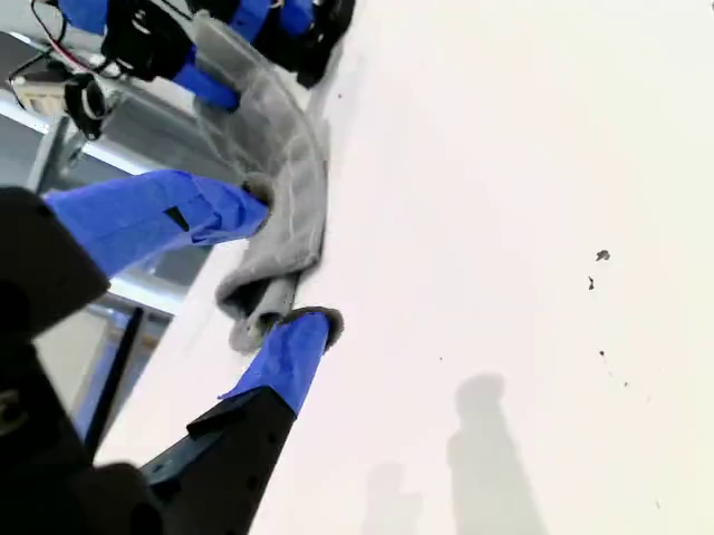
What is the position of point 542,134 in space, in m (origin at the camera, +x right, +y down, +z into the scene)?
(0.066, -0.048, 0.183)

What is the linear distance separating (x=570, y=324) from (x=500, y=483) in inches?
1.88

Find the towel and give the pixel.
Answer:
(280, 190)

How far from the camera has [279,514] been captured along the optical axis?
238mm

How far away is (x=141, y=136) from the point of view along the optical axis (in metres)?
2.551

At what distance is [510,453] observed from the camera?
0.461ft

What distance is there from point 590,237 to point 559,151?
41 mm

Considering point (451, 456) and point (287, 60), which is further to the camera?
point (287, 60)

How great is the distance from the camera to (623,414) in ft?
0.385

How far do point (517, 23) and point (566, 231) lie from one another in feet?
0.436

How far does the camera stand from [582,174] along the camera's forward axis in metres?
0.157

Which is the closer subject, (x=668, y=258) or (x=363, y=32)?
(x=668, y=258)

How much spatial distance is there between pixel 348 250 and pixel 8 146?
2.473 m

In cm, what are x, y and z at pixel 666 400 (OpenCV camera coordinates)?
(6.6, 2.9, 11.0)

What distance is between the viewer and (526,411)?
14.1 cm

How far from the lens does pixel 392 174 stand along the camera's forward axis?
28.9cm

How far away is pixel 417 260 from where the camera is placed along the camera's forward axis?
22.2cm

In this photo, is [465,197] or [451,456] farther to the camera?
[465,197]
